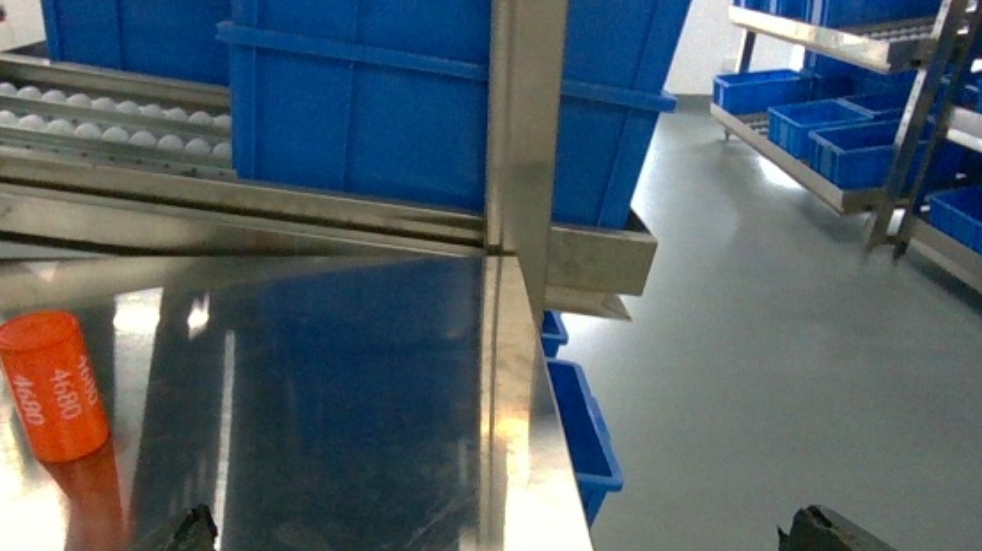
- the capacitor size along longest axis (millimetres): 95
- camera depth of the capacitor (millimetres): 417
